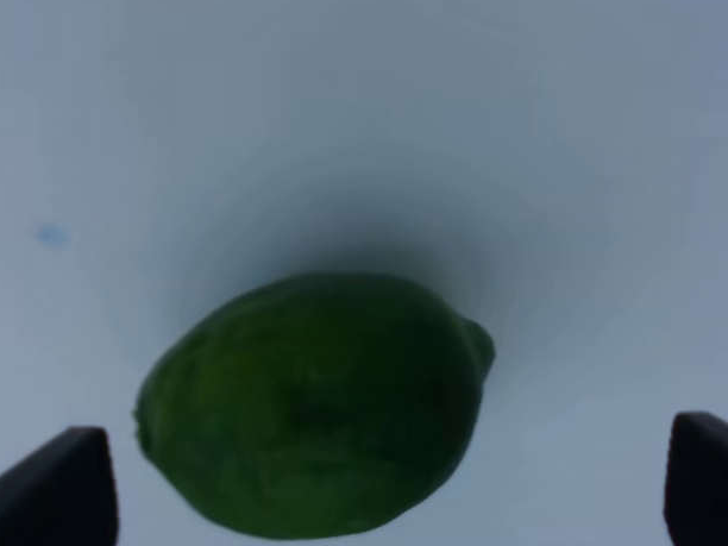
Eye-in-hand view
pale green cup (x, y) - not in view
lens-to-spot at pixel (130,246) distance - 209 millimetres
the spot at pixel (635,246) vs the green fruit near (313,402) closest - the green fruit near (313,402)
